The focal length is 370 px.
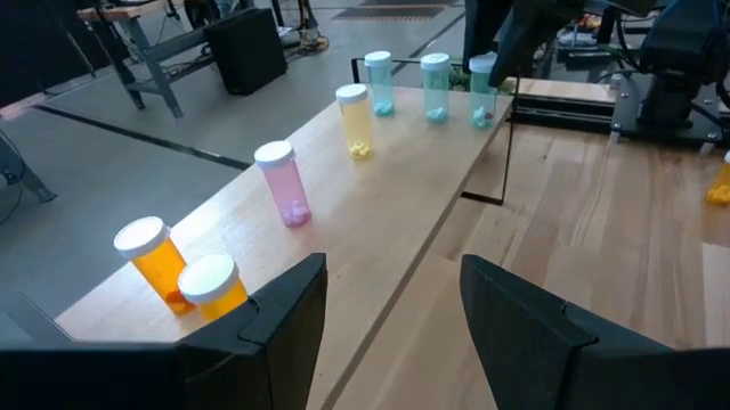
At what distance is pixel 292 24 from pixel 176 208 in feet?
10.578

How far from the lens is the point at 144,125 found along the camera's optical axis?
3073 mm

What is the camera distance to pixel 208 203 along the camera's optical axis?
32.1 centimetres

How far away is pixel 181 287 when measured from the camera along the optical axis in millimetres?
164

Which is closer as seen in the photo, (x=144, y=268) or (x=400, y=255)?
(x=144, y=268)

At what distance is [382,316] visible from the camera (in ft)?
0.701

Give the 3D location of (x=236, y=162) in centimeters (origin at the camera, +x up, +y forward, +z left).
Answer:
(29.4, 236.4, 83.8)

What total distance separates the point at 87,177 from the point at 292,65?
2091 mm

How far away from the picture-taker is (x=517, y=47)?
32.4cm

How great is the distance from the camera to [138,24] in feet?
9.358

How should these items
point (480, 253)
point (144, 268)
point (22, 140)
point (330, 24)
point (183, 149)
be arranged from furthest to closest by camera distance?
point (330, 24) → point (22, 140) → point (183, 149) → point (480, 253) → point (144, 268)

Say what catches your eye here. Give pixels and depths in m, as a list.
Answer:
- shelf (376, 239): 0.257 m

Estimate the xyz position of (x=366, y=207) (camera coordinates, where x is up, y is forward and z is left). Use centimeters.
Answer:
(0.0, 28.5, 0.1)

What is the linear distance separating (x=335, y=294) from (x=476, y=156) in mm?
173

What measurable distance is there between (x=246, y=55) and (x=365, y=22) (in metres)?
2.028

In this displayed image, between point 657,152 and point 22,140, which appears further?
point 22,140

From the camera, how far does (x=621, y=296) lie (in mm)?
355

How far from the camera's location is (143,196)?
7.288ft
